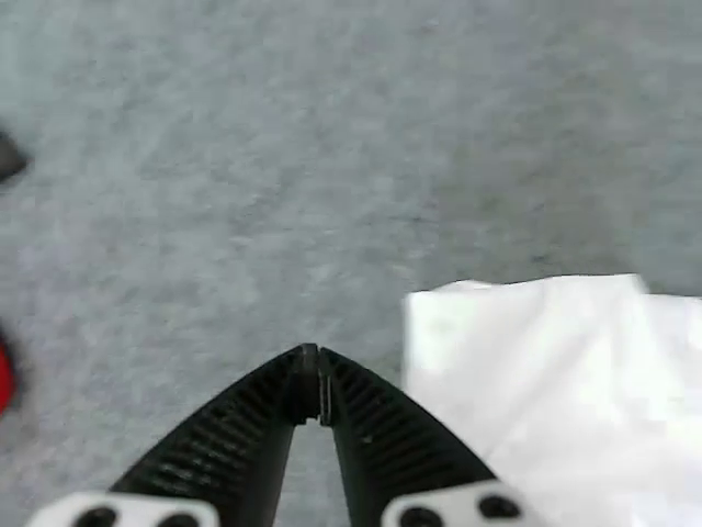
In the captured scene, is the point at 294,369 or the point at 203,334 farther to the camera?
the point at 203,334

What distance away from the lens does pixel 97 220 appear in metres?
0.227

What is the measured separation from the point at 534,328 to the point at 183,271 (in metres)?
0.175

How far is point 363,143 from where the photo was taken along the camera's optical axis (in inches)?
9.34

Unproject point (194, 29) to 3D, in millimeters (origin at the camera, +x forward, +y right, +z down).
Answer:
(226, -65, -104)

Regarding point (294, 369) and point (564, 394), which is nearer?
point (294, 369)

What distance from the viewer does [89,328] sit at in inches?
9.08

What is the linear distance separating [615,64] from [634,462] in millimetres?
205

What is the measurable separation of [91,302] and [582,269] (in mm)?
239

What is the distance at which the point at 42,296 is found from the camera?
227 millimetres

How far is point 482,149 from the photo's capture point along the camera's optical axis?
0.243 meters

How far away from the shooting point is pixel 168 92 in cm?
22.7

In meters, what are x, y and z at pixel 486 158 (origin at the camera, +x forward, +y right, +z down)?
(0.244, 0.072, -0.049)

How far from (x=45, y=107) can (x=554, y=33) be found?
0.787 ft

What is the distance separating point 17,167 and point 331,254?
0.146m

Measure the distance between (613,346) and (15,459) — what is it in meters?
0.297

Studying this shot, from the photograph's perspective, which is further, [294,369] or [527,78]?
[527,78]

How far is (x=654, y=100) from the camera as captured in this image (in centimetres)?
25.2

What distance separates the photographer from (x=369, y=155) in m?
0.238

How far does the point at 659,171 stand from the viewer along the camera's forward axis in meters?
0.255

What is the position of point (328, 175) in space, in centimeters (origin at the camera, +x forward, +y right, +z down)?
(23.7, -0.5, -4.0)
